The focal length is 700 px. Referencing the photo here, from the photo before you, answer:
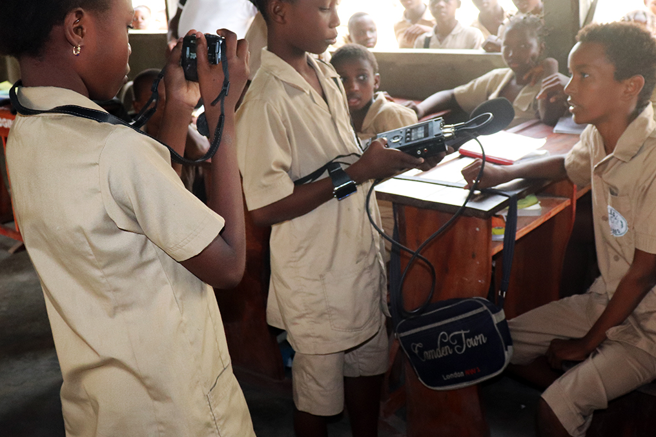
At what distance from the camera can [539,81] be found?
3457 mm

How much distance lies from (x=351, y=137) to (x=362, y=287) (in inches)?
15.8

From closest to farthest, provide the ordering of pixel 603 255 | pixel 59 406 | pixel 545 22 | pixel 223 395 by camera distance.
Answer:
pixel 223 395, pixel 603 255, pixel 59 406, pixel 545 22

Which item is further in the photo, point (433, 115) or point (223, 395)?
point (433, 115)

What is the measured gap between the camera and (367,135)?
3159 mm

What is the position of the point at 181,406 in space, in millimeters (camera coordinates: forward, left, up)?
(1039, 214, -274)

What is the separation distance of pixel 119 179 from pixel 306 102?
2.96 feet

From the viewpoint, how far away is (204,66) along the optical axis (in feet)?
3.57

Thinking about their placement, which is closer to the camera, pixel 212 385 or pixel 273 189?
pixel 212 385

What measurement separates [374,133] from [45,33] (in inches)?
91.3

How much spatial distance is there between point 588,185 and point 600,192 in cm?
36

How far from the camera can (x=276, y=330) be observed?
9.25 ft

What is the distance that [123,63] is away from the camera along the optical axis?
1.00m

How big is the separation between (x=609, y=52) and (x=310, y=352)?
3.88 ft

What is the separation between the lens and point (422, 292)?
2083 millimetres

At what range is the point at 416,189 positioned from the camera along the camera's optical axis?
2.06m

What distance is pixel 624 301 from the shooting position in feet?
6.04

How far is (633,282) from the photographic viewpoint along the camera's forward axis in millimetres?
1825

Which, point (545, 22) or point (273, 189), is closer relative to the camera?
point (273, 189)

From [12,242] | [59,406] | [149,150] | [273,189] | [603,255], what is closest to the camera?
[149,150]

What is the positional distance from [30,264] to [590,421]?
353 cm

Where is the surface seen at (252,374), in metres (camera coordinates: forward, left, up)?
(2.89, 0.31, -0.63)

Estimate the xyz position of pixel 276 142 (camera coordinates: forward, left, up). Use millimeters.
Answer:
(1678, 125, 184)
